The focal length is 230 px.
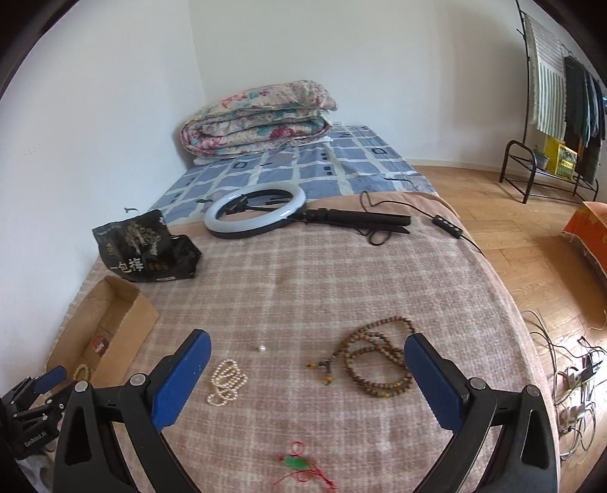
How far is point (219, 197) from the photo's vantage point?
661mm

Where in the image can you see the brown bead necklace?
[374, 360]

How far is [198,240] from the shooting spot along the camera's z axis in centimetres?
49.6

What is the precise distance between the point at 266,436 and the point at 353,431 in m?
0.093

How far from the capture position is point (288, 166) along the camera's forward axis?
0.814 metres

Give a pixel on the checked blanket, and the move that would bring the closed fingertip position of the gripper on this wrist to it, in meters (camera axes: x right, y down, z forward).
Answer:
[342, 273], offset (0.057, -0.020, 0.237)

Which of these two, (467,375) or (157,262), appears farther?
(157,262)

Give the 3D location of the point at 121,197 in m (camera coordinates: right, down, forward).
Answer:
(-0.661, -0.238, 0.620)

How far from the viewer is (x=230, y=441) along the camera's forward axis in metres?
0.195

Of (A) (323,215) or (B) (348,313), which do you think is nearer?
(B) (348,313)

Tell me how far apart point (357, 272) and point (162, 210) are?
0.722 meters

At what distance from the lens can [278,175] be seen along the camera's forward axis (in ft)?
2.478

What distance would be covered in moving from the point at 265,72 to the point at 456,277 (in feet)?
5.012

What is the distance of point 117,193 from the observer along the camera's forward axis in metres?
0.599

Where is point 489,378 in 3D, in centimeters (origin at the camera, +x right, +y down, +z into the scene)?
(23.0, 14.3, 19.5)

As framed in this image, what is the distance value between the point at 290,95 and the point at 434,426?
112.7cm

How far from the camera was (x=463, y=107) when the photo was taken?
1.117m

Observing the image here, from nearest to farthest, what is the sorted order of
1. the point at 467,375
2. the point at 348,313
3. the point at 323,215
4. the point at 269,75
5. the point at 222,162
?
the point at 467,375
the point at 348,313
the point at 323,215
the point at 222,162
the point at 269,75

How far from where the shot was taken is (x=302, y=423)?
0.687 ft
